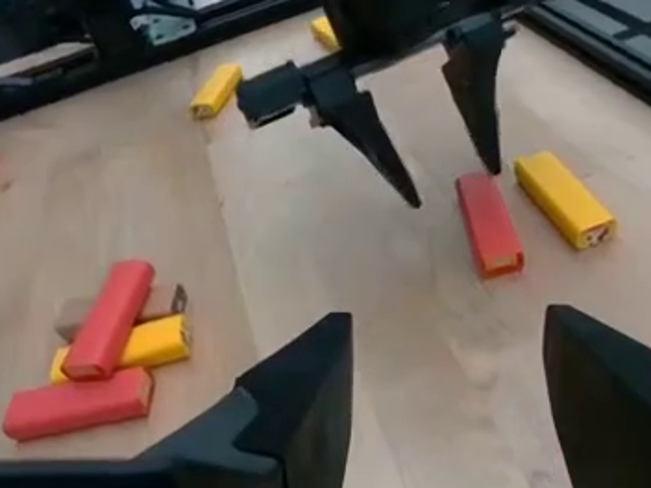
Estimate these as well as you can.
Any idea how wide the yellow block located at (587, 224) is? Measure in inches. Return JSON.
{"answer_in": 1.0}

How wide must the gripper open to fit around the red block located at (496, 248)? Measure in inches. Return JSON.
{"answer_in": 1.0}

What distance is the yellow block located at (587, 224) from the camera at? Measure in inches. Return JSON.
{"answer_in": 12.4}

